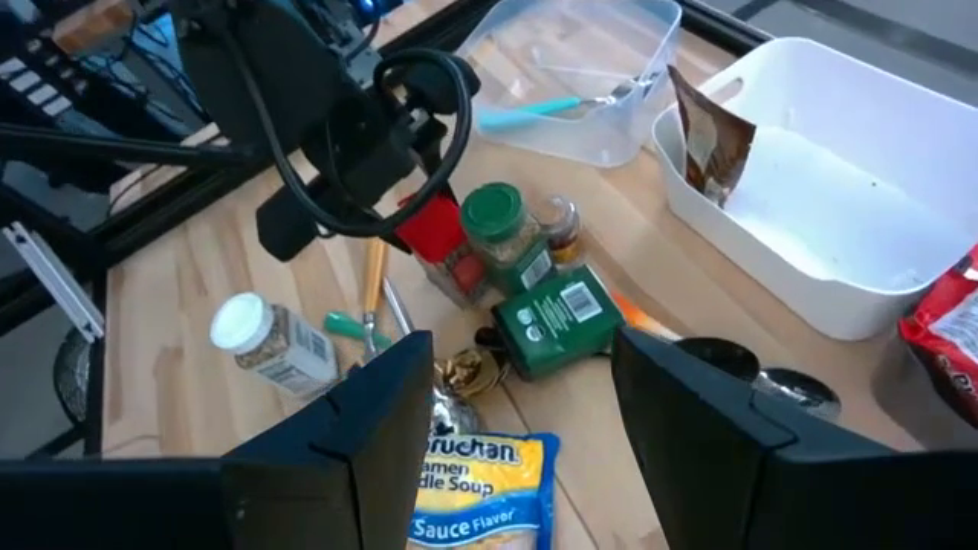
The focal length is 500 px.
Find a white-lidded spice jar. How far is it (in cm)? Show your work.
Location: (280, 349)
Edge pixels: (261, 374), (293, 313)
Apparent size = √((293 − 261)² + (374 − 313)²) = 69 px
Actual size ≈ 5.0 cm
Depth = focal length × actual size ÷ apparent size = 500 × 5.0 ÷ 69 = 36.2 cm
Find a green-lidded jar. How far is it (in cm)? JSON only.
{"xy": [505, 231], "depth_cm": 32.5}
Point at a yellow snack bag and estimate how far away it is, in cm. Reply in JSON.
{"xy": [483, 506], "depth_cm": 29.8}
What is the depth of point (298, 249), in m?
0.342
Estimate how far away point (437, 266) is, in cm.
38.0
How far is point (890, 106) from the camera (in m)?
0.331
